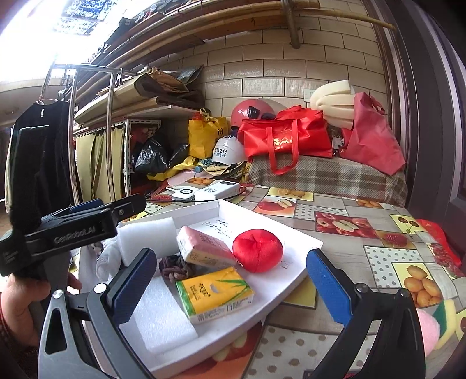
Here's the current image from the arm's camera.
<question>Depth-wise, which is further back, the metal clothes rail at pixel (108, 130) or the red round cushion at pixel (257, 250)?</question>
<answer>I think the metal clothes rail.</answer>
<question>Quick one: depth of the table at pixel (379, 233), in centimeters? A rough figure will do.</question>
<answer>Roughly 31 centimeters from the viewpoint.</answer>
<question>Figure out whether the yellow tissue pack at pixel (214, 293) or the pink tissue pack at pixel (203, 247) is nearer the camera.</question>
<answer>The yellow tissue pack is closer.</answer>
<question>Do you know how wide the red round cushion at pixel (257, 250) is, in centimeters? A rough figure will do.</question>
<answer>6 centimeters or so.</answer>
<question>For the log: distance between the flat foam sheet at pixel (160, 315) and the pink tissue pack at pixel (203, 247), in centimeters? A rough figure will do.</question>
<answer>About 9 centimeters.</answer>
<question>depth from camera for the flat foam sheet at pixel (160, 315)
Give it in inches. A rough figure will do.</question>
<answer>It's 5 inches away.</answer>
